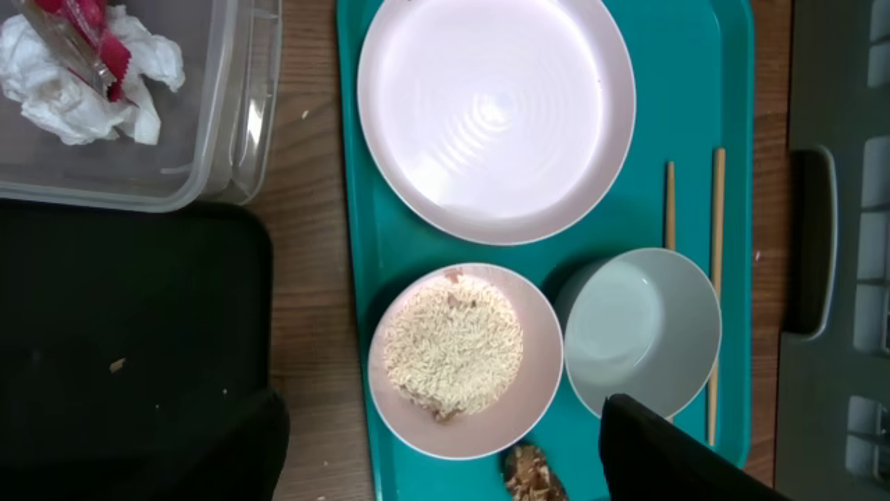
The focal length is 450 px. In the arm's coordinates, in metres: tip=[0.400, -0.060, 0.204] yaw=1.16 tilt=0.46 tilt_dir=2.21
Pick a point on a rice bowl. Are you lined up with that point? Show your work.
Rice bowl: at (466, 361)
Going straight down, the gripper lands at: (369, 284)
Gap right in the picture ≈ 0.063 m
Gap up in the picture ≈ -0.052 m
Picture right, in the arm's axes = (cos(yaw), sin(yaw)) = (cos(1.16), sin(1.16)) = (0.399, 0.917)
Picture up, in the arm's axes = (-sin(yaw), cos(yaw)) = (-0.917, 0.399)
Move = gap right × picture right + gap up × picture up = 0.063 × (0.399, 0.917) + (-0.052) × (-0.917, 0.399) = (0.073, 0.037) m
Target = tip + move = (0.400, -0.060) + (0.073, 0.037) = (0.473, -0.023) m
Distance to move = √(0.073² + 0.037²) = 0.082 m
Lined up (within 0.02 m)? 0.082 ≥ 0.02, so no
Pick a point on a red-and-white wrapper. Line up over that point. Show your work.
Red-and-white wrapper: at (114, 59)
Going straight down, the gripper lands at: (369, 284)
Gap right in the picture ≈ -0.113 m
Gap up in the picture ≈ 0.108 m
Picture right, in the arm's axes = (cos(yaw), sin(yaw)) = (cos(1.16), sin(1.16)) = (0.399, 0.917)
Picture up, in the arm's axes = (-sin(yaw), cos(yaw)) = (-0.917, 0.399)
Move = gap right × picture right + gap up × picture up = -0.113 × (0.399, 0.917) + 0.108 × (-0.917, 0.399) = (-0.144, -0.061) m
Target = tip + move = (0.400, -0.060) + (-0.144, -0.061) = (0.256, -0.121) m
Distance to move = √((-0.144)² + (-0.061)²) = 0.156 m
Lined up before the move (within 0.02 m)? 0.156 ≥ 0.02, so no
